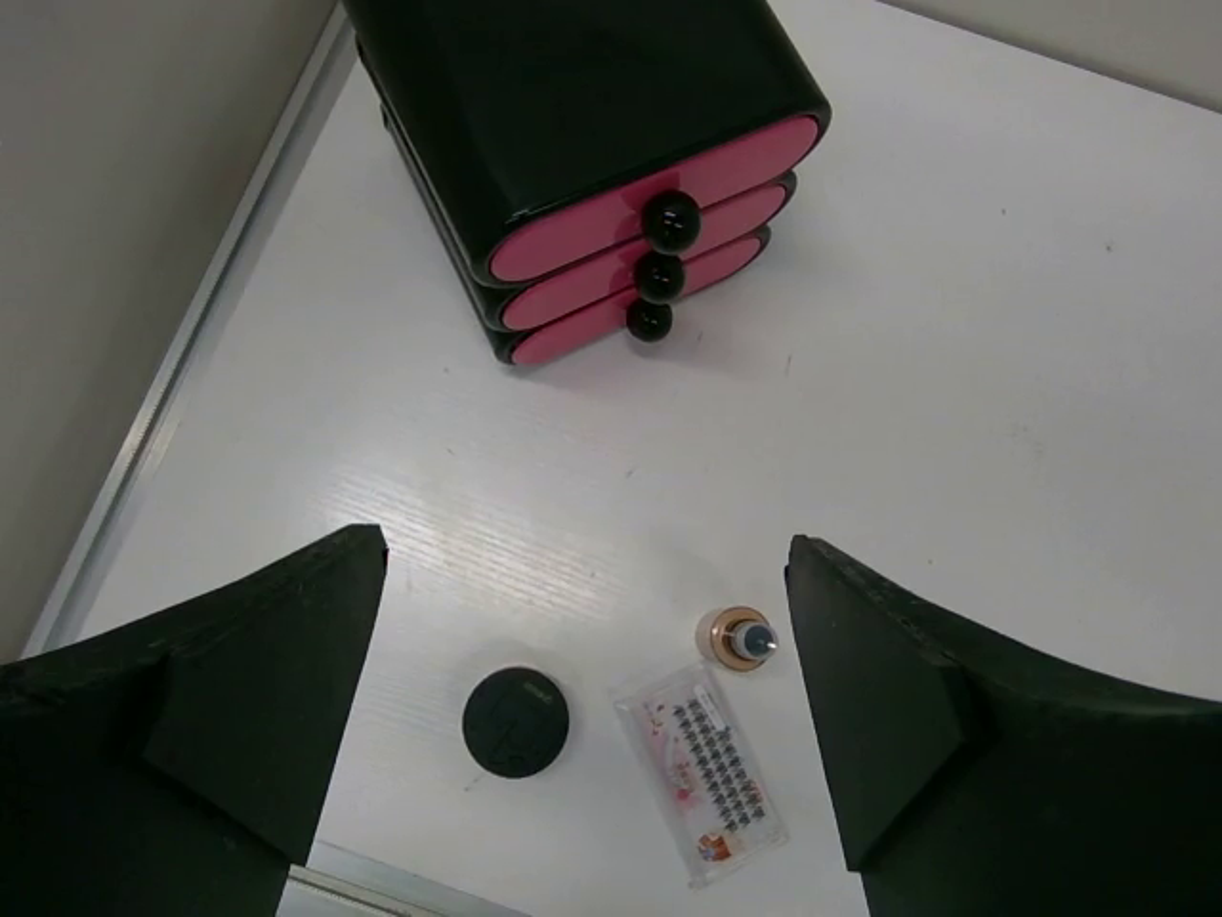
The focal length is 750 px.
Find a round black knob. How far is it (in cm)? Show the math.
Position in the image: (673, 214)
Endpoints: (671, 191), (671, 253)
Apparent size = 253 - 191 = 62 px
Physical size ≈ 2.8 cm
Depth = focal length × physical size / apparent size = 750 × 2.8 / 62 = 33.9 cm
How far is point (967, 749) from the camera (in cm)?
7.5
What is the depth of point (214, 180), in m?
0.523
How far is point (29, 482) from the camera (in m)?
0.448
